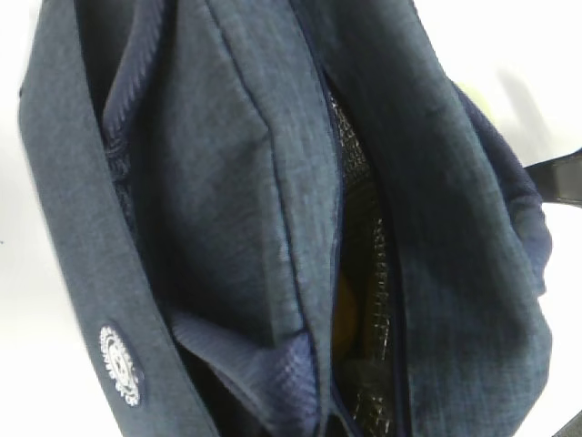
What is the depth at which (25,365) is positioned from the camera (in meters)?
0.269

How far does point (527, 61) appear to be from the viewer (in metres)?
0.411

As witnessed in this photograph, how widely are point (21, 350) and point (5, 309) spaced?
0.087 feet

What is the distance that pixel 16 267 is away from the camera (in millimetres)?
270

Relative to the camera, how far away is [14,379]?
267 millimetres

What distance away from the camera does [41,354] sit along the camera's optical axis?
0.271 metres

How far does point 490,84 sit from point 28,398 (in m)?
0.420

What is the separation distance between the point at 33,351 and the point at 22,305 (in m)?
0.029

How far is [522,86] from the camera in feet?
1.333

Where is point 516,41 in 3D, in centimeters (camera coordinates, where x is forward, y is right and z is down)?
(41.1, 20.4, -15.2)

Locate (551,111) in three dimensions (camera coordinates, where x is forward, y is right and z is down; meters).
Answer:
(0.409, 0.235, -0.087)

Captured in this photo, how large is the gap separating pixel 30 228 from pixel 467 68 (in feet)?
1.168

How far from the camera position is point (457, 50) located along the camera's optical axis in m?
0.389

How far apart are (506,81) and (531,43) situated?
0.051m

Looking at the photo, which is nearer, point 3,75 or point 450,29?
point 3,75

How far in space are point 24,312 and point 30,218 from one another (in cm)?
5.7

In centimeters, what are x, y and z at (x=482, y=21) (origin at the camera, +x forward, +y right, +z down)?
(40.0, 16.8, -16.5)

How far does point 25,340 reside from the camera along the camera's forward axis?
0.269 meters

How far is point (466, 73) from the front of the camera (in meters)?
0.387
